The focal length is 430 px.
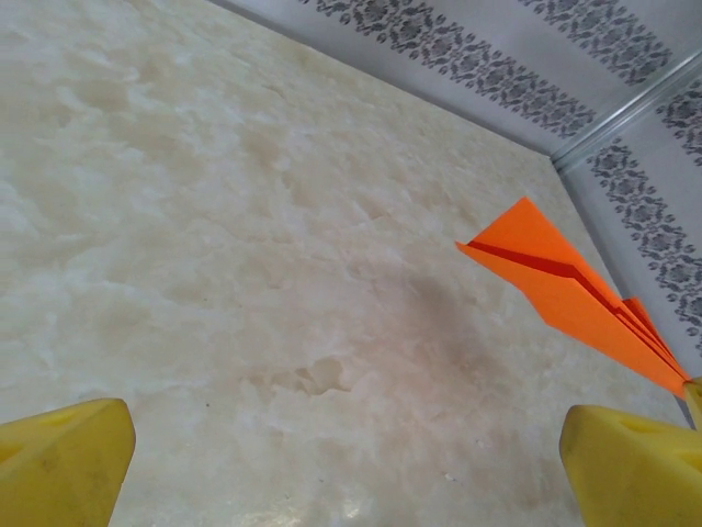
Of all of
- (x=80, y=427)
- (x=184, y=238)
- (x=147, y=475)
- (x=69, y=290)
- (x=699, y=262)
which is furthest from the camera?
(x=699, y=262)

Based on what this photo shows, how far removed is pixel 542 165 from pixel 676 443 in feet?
2.70

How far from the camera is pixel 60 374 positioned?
0.754 ft

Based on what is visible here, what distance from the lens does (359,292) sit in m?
0.38

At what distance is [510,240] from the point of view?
0.33 meters

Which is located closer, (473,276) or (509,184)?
(473,276)

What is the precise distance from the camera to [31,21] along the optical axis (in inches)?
13.14

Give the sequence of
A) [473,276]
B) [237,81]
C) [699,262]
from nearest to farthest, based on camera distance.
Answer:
1. [237,81]
2. [473,276]
3. [699,262]

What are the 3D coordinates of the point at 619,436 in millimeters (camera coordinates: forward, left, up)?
(76, -49, -30)

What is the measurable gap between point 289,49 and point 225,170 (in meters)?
0.24

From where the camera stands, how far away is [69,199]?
11.05 inches

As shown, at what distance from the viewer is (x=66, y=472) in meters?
0.07

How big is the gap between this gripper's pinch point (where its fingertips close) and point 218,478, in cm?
19.0

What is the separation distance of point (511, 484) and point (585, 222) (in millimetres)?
580

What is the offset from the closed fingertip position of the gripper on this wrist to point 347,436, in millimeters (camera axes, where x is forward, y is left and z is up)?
(210, -2, -85)

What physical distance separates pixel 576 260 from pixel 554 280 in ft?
0.07

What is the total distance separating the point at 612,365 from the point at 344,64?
0.54 m

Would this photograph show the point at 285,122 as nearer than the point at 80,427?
No

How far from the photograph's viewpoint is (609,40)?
650 millimetres

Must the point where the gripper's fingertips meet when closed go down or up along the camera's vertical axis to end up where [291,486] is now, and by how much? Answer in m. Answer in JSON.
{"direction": "down", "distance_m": 0.102}

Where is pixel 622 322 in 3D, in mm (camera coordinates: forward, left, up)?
(285, -186, -37)

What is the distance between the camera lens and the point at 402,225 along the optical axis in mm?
464

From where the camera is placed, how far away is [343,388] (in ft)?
1.06

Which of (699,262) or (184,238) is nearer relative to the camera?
(184,238)

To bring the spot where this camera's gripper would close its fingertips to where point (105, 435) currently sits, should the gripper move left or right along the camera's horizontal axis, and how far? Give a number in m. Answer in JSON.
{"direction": "left", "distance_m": 0.048}

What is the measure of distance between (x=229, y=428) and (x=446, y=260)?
30.1 cm

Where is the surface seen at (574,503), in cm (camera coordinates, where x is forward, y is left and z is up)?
(39.6, -21.4, -21.9)
